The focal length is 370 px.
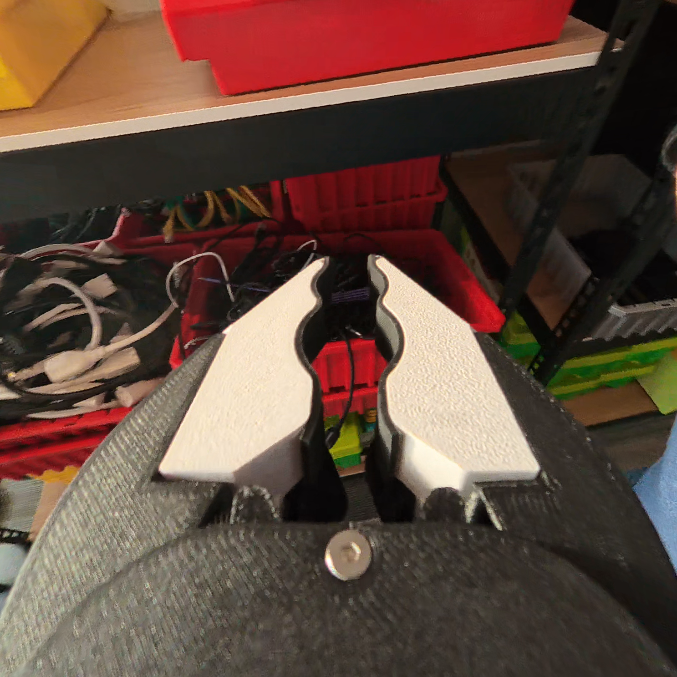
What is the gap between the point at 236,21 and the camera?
21.0cm

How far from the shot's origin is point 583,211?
80.4 centimetres

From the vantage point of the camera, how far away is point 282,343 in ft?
0.30

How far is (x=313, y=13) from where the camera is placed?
0.21m

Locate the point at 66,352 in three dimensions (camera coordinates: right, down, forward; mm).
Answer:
(-333, 12, 471)

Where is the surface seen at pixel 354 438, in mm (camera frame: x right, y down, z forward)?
(34, 177, 705)

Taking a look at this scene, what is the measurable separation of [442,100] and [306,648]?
1.035 ft

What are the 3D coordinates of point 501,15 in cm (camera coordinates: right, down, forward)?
(11.8, -23.3, 23.3)

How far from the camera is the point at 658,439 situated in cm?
119.5

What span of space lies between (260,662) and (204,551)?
15 mm

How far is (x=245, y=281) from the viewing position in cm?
57.7

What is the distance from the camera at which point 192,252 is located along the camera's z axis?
1.977 ft

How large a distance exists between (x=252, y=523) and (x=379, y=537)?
0.76 inches

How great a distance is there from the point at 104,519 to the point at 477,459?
6.1 centimetres

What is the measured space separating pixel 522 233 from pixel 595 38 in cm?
54.7

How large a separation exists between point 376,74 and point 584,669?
0.32 m

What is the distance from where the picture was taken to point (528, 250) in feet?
1.41

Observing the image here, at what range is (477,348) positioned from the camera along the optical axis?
0.09 metres
